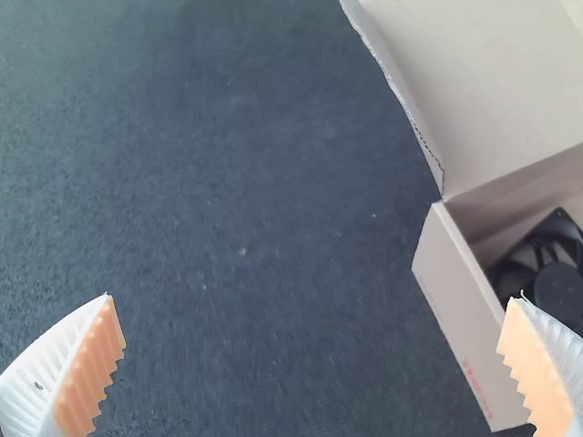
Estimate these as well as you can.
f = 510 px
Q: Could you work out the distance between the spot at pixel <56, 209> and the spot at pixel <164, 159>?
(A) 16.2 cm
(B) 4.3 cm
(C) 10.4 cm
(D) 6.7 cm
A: C
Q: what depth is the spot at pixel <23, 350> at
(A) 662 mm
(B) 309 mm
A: B
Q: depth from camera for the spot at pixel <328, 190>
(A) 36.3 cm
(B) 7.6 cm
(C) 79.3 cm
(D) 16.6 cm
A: A
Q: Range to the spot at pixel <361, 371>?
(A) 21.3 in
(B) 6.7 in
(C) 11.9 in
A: C
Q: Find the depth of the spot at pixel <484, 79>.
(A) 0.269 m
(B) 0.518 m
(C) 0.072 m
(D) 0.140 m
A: A
